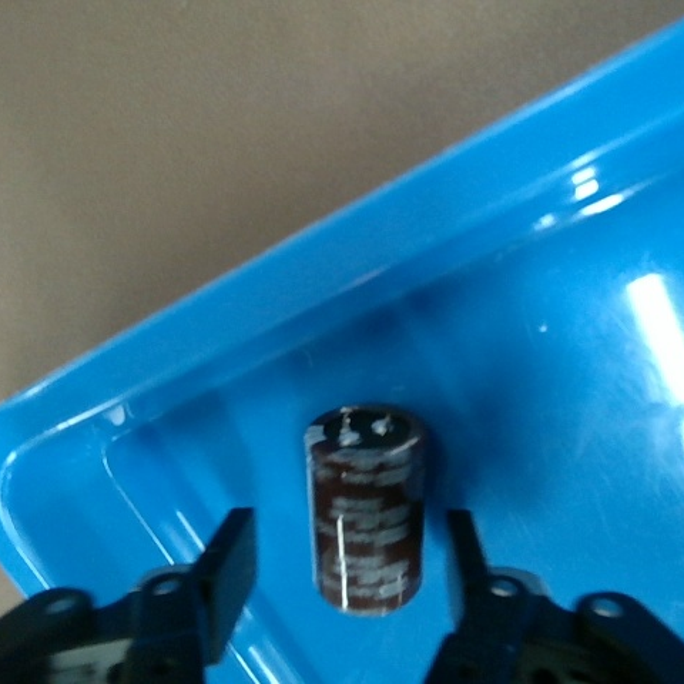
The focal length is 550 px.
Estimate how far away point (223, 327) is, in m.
0.113
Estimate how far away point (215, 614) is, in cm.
12.5
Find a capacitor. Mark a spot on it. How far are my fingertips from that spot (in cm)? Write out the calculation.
Where the fingertips would meet: at (348, 556), depth ~ 16.4 cm
Capacitor: at (366, 506), depth ~ 12.9 cm
Forward = object depth - fingertip depth = 12.9 - 16.4 = -3.5 cm
Right of the fingertips ~ 0.6 cm
Down from the fingertips ~ -2.5 cm
Total distance = sqrt(forward**2 + right**2 + down**2) = sqrt((-3.5)**2 + 0.6**2 + (-2.5)**2) = 4.3 cm
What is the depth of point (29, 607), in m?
0.105
